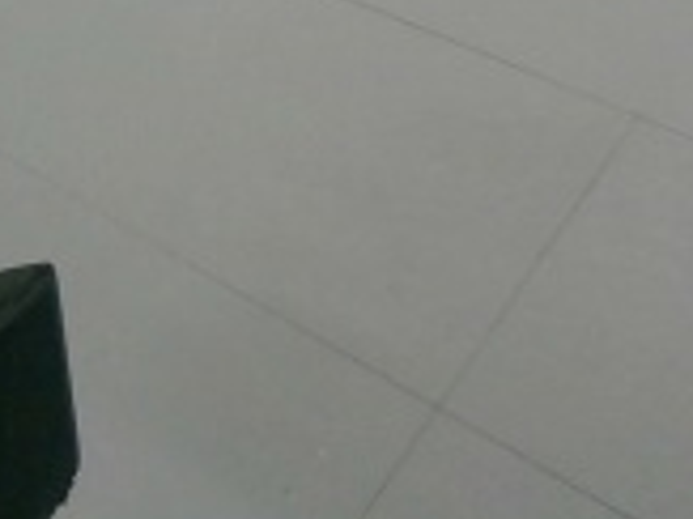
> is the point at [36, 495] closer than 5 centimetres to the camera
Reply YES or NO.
NO
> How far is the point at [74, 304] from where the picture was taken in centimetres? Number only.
22.6
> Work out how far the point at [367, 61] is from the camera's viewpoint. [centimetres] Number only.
25.3
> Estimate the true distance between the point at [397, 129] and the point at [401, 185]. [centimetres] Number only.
1.8
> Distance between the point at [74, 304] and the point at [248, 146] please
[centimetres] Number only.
5.8
